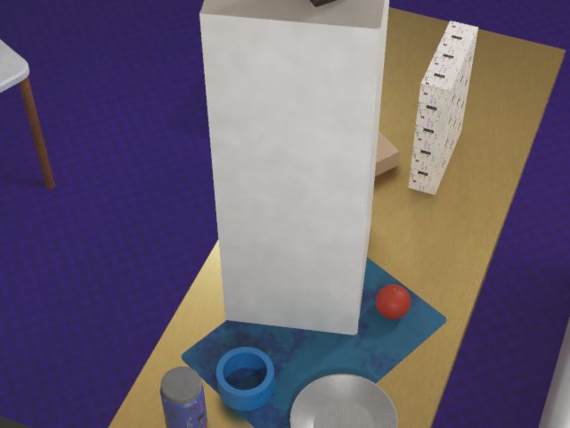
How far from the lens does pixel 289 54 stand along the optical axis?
56.57 inches

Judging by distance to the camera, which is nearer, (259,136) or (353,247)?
(259,136)

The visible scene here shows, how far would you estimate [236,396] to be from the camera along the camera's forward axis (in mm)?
1773

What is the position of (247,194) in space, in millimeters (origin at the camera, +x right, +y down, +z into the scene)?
(-60, -30, 1664)

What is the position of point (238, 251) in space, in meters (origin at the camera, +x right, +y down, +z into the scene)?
(-0.079, 0.062, 1.774)

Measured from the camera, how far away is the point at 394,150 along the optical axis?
2158 millimetres

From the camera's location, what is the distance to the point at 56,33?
361.8 cm

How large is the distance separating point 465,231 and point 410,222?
109 millimetres

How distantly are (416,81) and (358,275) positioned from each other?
72.7cm

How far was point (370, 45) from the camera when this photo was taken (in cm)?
140.4

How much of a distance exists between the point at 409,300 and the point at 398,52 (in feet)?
2.434

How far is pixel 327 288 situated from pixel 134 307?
1.147 meters

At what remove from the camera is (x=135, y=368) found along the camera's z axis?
8.920 ft

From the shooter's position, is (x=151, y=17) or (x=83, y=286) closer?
(x=83, y=286)

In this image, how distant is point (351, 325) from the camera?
6.181ft

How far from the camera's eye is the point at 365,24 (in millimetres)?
1389
